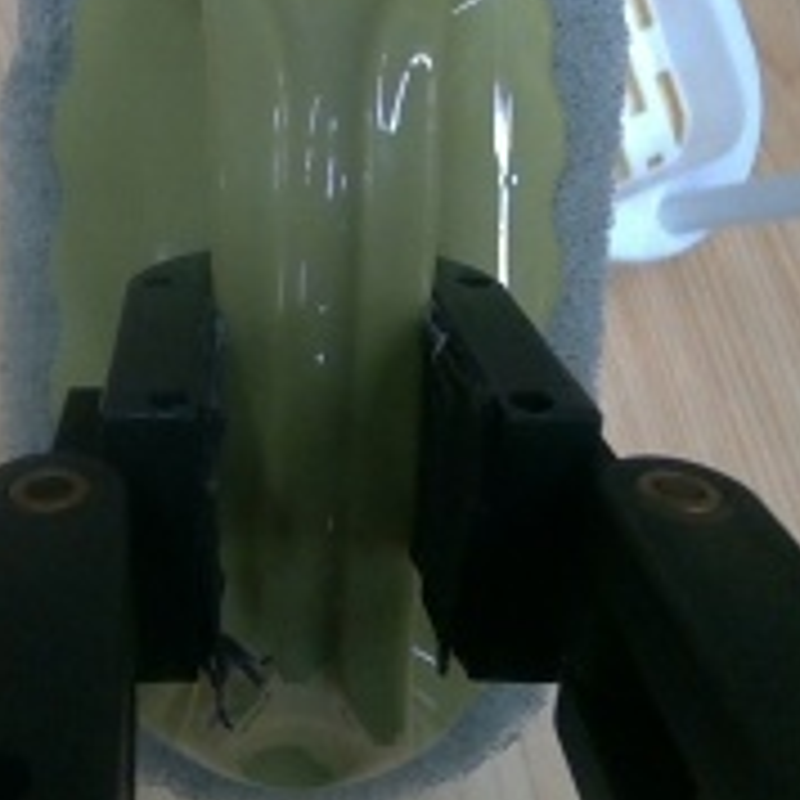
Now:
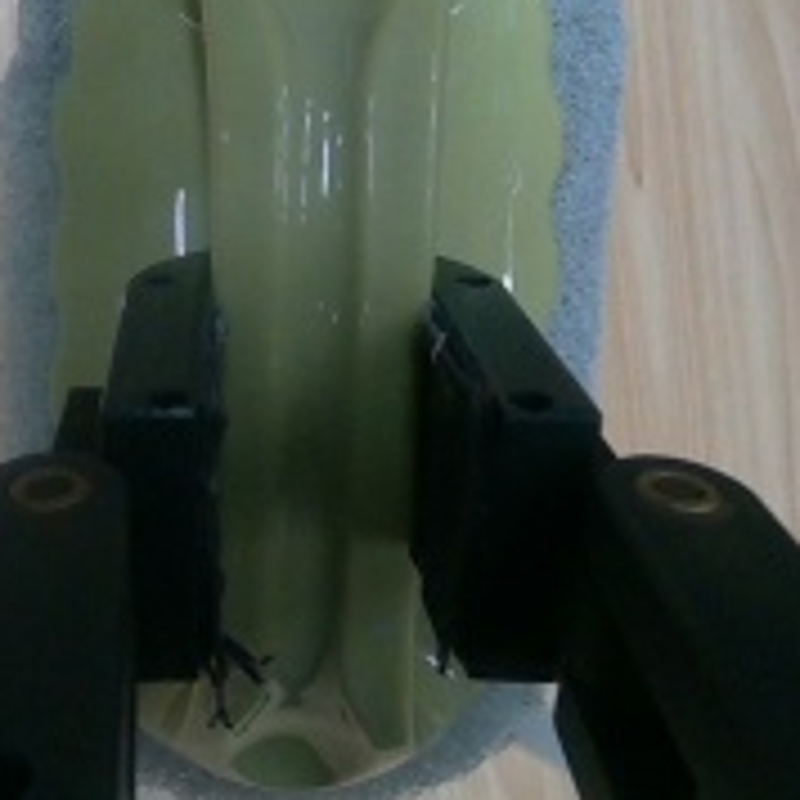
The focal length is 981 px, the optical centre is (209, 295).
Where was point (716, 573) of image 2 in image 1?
on the gripper
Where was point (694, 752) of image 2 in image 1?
on the gripper
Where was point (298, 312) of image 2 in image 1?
moved
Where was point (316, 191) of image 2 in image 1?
moved
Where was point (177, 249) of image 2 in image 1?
moved
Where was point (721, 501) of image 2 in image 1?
on the gripper
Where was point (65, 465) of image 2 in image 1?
on the gripper
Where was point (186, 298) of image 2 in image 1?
on the gripper
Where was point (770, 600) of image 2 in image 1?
on the gripper
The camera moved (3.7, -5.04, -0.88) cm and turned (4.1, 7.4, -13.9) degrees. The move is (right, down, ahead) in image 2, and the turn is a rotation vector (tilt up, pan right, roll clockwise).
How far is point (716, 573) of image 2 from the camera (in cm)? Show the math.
In image 1: it moves with the camera, so can't triangulate
Depth by eye ≈ 6.3 cm
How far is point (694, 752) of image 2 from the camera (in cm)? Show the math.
In image 1: it moves with the camera, so can't triangulate
Depth by eye ≈ 5.6 cm
